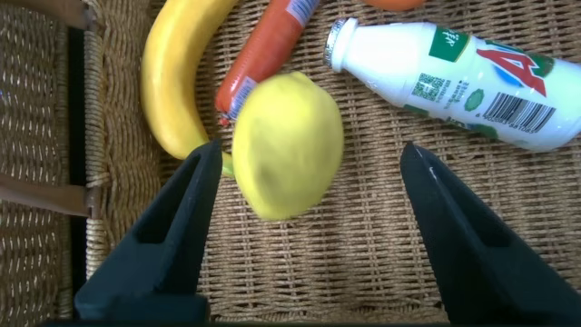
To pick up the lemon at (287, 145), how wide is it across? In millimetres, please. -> 61 mm
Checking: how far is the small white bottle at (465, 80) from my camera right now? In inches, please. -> 6.2 in
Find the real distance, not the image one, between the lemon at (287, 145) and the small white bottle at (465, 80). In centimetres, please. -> 10.2 cm
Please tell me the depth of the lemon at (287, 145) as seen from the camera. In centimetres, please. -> 15.3 cm
